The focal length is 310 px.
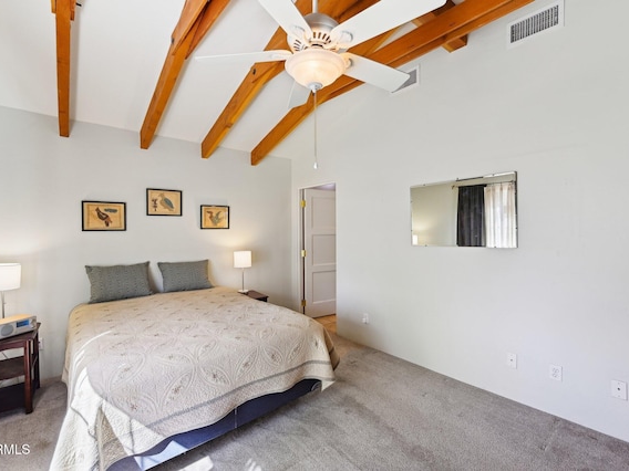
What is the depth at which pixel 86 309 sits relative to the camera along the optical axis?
289 cm

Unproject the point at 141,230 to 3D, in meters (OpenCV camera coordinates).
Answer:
(-2.07, -0.06, 3.69)

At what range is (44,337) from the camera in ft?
10.0

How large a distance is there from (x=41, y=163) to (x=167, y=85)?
158 centimetres

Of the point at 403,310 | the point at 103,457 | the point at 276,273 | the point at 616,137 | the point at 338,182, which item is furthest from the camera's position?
the point at 276,273

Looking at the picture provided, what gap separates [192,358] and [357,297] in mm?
2404

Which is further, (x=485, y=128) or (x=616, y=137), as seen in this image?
(x=485, y=128)

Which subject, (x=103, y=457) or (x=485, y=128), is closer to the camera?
(x=103, y=457)

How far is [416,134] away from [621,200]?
5.48 ft

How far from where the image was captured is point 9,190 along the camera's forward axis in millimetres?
2891

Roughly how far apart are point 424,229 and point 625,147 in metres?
1.49

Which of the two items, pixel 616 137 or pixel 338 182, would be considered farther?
pixel 338 182

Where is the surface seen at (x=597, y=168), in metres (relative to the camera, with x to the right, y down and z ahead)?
(1.91, -0.45, 2.19)

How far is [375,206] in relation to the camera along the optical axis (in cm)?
364

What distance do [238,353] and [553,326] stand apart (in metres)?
2.29

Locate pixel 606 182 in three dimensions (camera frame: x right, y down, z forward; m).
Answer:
(1.94, -0.35, 2.16)

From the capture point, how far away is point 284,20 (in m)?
1.46

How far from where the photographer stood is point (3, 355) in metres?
2.82

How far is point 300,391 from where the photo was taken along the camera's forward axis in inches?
95.2

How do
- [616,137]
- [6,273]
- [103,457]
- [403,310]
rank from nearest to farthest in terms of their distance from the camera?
[103,457], [616,137], [6,273], [403,310]

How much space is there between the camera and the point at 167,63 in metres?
2.64

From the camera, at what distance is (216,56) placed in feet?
5.82

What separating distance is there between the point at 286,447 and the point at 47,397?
7.26ft
